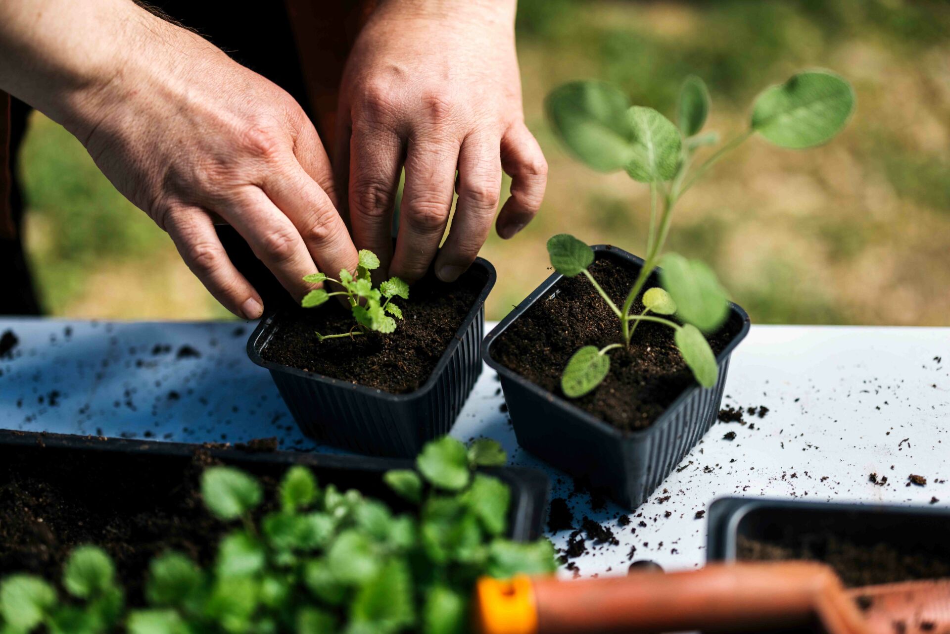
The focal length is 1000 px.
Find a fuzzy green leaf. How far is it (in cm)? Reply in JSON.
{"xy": [804, 109], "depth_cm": 39.2}
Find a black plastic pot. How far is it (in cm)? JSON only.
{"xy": [597, 437], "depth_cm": 43.4}
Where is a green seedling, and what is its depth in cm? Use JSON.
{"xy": [668, 181], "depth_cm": 42.0}
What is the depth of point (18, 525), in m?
0.440
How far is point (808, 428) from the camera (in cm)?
49.5
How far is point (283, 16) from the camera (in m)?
0.620
